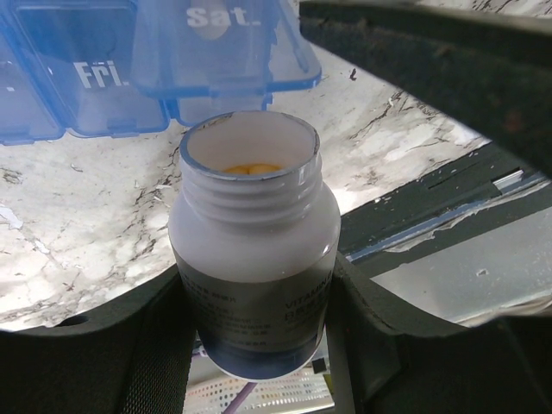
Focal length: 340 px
To grasp the white bottle, what opening width is needed? Give it in centimetres.

Approx. 4.5 cm

For this image, determine the depth of the lid @ (x=28, y=122). Give it in centimetres.

Approx. 8.8 cm

How distant is the lid @ (x=28, y=122) from the white bottle @ (x=254, y=237)? Give it in centimetres.

Approx. 6.7 cm

